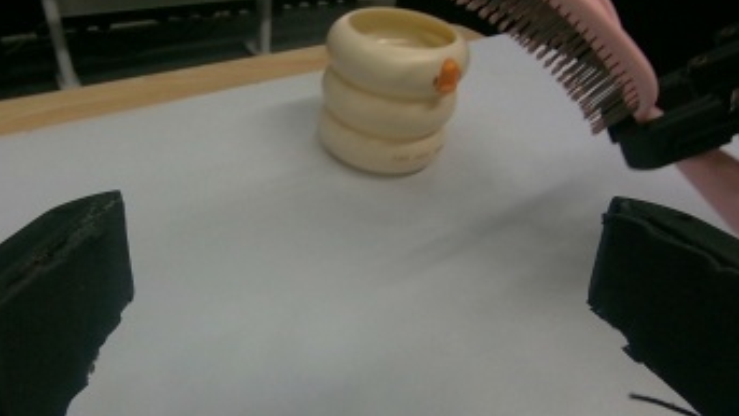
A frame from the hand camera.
[INFO] the cup located at (388, 89) width, estimated: 9.6 cm
[INFO] distant one of the brush located at (550, 22), the cup located at (388, 89): the cup
